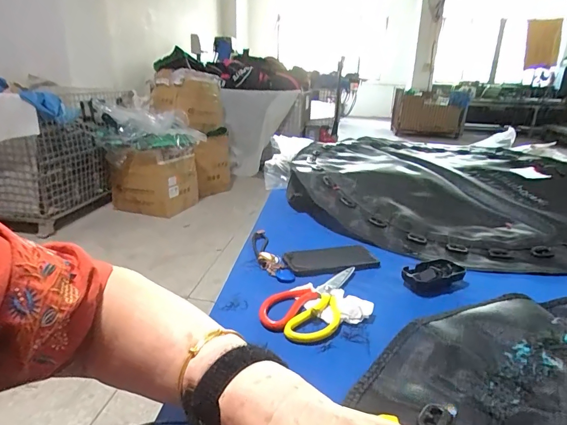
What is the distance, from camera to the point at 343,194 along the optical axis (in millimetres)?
912

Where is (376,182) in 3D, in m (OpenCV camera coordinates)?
(0.242, -0.077, 0.997)

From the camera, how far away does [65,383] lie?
1.328 m

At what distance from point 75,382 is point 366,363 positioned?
50.06 inches

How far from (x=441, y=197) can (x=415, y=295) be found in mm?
473

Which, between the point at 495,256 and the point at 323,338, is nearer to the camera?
the point at 323,338

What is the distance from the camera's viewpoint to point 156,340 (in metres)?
0.283

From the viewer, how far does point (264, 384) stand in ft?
0.799

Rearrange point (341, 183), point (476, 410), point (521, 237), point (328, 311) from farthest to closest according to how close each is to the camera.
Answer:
point (341, 183)
point (521, 237)
point (328, 311)
point (476, 410)

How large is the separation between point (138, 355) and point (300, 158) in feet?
3.135

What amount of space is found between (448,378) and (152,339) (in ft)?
1.059

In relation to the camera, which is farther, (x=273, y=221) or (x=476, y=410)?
(x=273, y=221)

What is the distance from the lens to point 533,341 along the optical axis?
18.24 inches

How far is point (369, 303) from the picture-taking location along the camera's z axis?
0.542m

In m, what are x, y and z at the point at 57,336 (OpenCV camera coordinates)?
(-0.168, 0.092, 0.284)

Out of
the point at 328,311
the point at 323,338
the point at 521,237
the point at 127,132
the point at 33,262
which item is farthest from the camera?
the point at 127,132

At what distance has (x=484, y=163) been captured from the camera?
1307mm

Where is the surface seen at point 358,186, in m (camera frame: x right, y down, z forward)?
(0.191, -0.067, 0.973)

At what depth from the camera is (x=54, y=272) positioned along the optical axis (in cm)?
28.5

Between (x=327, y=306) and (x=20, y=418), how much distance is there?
123.7cm

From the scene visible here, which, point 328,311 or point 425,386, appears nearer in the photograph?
point 425,386

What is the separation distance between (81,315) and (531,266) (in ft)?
2.457

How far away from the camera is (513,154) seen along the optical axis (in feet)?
4.540
